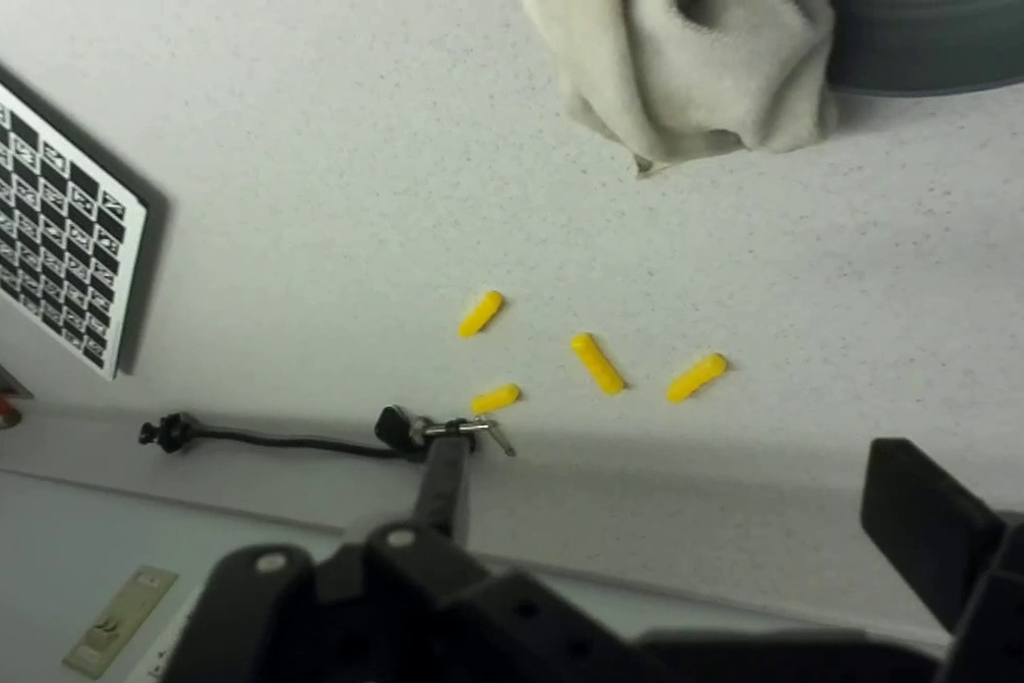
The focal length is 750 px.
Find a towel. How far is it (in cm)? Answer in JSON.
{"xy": [694, 74], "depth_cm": 28.6}
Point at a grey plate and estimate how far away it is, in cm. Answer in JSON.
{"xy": [919, 47], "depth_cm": 29.8}
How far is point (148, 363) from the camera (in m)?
0.896
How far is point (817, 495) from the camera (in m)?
0.529
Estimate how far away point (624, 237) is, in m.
0.453
